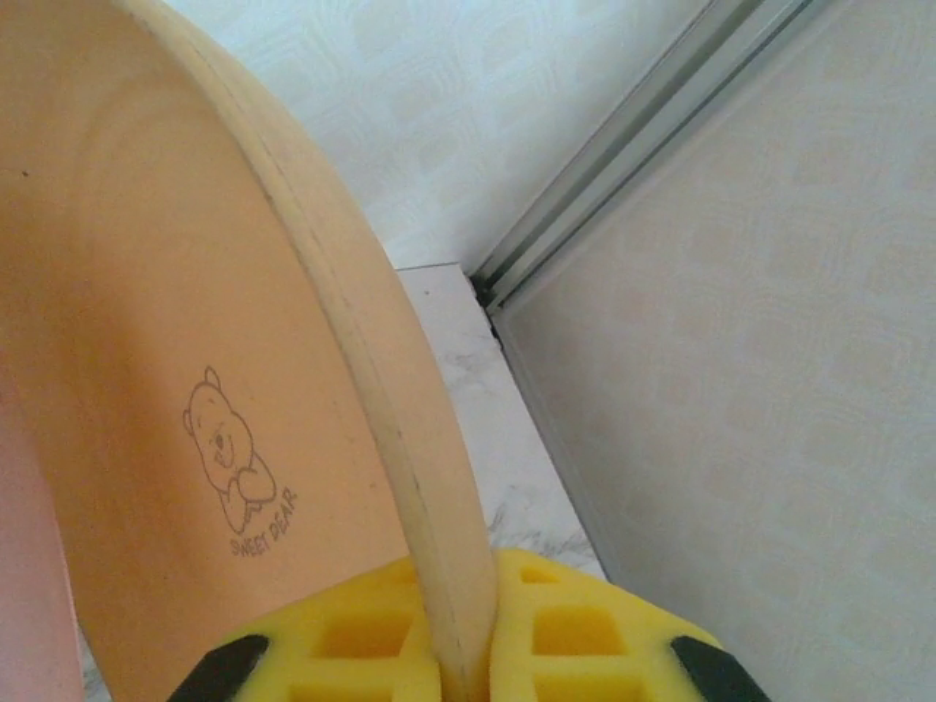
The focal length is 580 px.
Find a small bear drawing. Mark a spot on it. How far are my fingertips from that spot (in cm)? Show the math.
Where the fingertips would meet: at (471, 577), depth ~ 9.3 cm
Small bear drawing: at (239, 474), depth ~ 13.6 cm
Ahead = object depth - fingertip depth = 13.6 - 9.3 = 4.3 cm
Right of the fingertips ~ -5.5 cm
Down from the fingertips ~ -0.8 cm
Straight-line distance = sqrt(ahead**2 + right**2 + down**2) = sqrt(4.3**2 + (-5.5)**2 + (-0.8)**2) = 7.0 cm
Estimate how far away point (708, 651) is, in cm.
6.1
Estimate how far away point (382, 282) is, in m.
0.07
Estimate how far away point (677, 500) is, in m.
0.40
